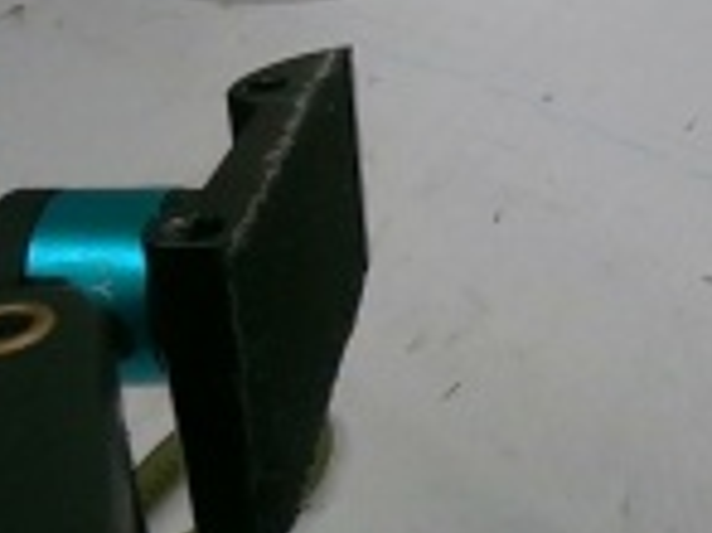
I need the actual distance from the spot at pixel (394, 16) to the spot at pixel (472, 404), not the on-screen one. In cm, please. About 13.8 cm.
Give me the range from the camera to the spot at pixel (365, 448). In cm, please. About 20.5 cm.
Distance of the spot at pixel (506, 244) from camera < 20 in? Yes.
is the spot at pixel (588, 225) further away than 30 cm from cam No.
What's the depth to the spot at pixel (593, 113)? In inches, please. About 9.9 in.
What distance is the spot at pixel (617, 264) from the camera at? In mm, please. About 217 mm.
